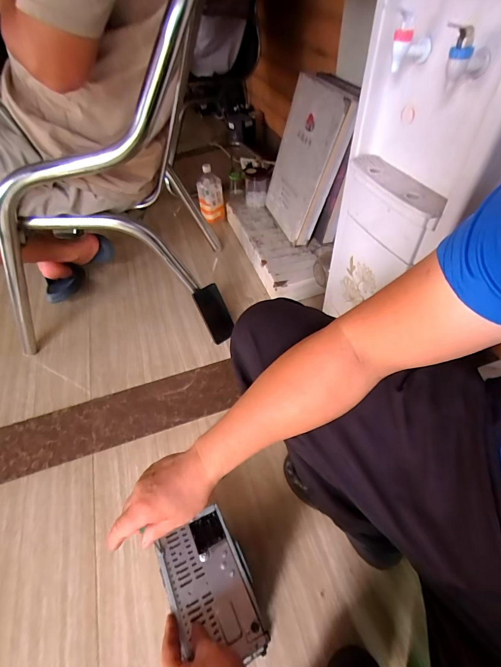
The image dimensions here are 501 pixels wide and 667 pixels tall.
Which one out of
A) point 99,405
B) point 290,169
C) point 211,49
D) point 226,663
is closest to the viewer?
point 226,663

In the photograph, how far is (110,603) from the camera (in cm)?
60.6

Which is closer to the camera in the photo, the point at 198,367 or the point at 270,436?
the point at 270,436

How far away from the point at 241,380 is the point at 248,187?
3.807ft

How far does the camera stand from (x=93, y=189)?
2.227 feet

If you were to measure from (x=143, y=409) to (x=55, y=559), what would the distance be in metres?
0.339

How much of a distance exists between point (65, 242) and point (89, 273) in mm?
287

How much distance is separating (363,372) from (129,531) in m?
0.314

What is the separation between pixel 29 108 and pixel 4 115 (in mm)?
47

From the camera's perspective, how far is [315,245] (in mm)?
1163

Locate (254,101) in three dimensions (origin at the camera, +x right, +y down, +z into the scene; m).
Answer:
(0.022, -1.396, 2.008)

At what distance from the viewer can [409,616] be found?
0.561 metres

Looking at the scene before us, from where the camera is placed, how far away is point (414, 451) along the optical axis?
0.385 meters

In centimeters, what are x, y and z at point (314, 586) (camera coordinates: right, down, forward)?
(11.5, 45.7, 60.3)

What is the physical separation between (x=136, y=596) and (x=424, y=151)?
101.5cm

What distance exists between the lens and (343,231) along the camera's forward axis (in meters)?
0.758

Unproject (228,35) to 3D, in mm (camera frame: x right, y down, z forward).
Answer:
(-82, -1128, 1261)

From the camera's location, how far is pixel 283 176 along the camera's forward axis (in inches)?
46.47

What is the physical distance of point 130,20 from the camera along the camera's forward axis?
1.760 feet

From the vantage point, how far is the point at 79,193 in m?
0.675

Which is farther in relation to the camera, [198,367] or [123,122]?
[198,367]

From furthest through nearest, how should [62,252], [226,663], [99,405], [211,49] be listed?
[211,49] → [62,252] → [99,405] → [226,663]
